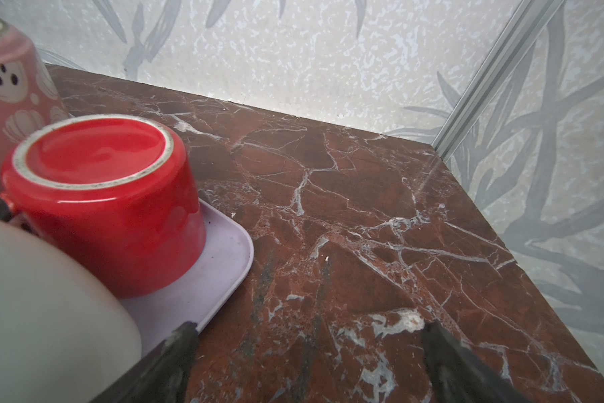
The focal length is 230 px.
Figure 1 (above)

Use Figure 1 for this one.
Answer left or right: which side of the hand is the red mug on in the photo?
left
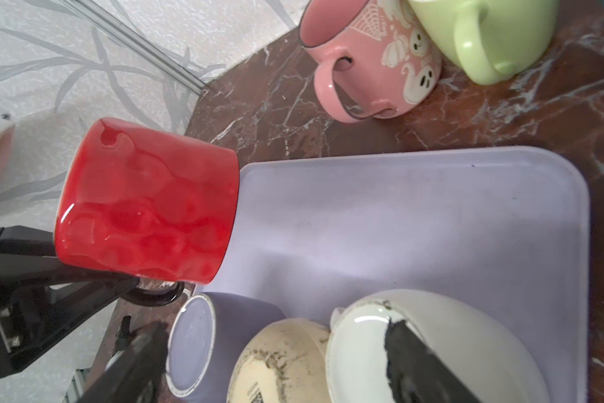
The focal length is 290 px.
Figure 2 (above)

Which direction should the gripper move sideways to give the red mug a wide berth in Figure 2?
right
